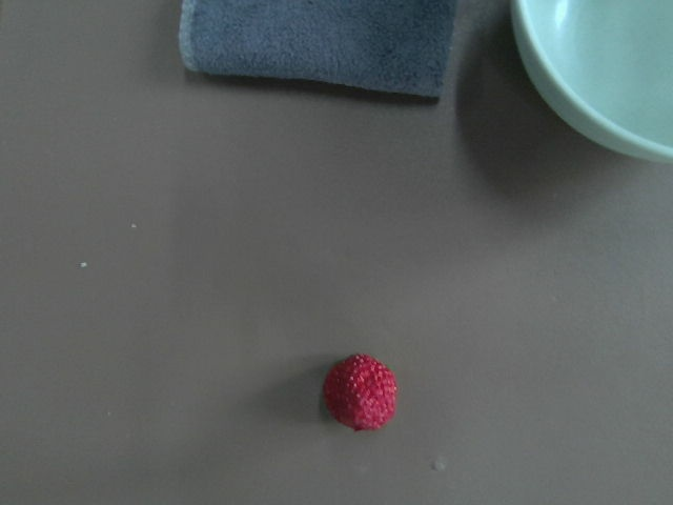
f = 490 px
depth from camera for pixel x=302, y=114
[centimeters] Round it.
Around 23 centimeters.
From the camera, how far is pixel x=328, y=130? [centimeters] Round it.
23 centimeters, roughly.
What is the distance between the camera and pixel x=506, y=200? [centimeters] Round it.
The depth is 22 centimeters.
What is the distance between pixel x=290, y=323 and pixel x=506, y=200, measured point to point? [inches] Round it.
It's about 4 inches.
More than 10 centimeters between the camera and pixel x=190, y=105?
Yes.
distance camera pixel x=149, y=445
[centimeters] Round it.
Depth: 23 centimeters.
